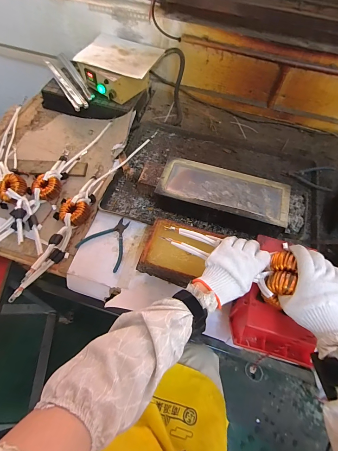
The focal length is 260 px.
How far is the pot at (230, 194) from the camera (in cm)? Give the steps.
Opposite edges: (161, 173), (289, 208)
Real span ≈ 36.7 cm
Apparent span = sqrt((289 - 161)^2 + (208 - 173)^2) = 133 px
Depth = focal length * real span / apparent span = 260 * 36.7 / 133 = 71.7 cm
